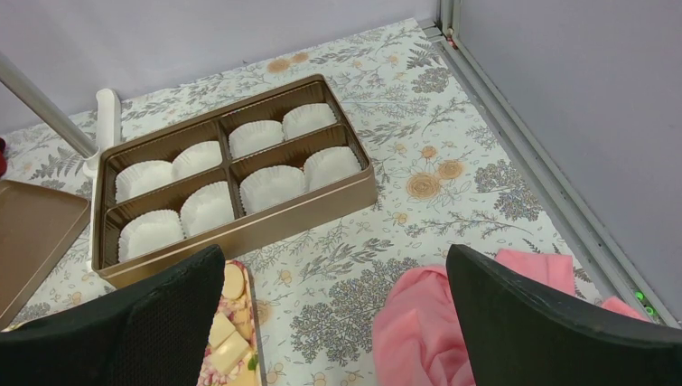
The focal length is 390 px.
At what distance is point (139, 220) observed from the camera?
1.580ft

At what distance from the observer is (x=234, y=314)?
0.402 metres

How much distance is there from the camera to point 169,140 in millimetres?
536

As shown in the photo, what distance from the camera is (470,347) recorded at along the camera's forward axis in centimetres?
12.5

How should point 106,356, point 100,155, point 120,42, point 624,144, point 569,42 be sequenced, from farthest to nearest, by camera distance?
point 120,42 > point 100,155 > point 569,42 > point 624,144 > point 106,356

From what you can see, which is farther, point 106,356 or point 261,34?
point 261,34

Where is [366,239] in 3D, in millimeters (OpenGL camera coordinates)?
(28, -52, -437)

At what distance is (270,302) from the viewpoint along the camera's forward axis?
1.343 ft

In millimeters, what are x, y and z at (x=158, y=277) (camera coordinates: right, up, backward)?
(-51, -23, -107)

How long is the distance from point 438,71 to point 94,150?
50.6cm

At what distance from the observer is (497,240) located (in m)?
0.411

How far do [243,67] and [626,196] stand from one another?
589 millimetres

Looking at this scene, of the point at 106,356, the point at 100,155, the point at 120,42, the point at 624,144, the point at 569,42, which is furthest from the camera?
the point at 120,42

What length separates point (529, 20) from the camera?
481 millimetres

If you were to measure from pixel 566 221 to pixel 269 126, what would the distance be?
0.390m

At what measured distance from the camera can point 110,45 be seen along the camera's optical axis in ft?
2.028

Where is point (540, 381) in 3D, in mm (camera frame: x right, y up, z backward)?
(42, -40, -81)

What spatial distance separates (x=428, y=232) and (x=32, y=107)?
489 millimetres

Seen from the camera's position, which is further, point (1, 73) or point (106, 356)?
point (1, 73)

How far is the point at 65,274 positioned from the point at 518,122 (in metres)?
0.613

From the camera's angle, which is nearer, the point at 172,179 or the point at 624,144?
the point at 624,144

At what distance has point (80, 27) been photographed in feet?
1.931

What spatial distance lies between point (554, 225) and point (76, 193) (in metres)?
0.631
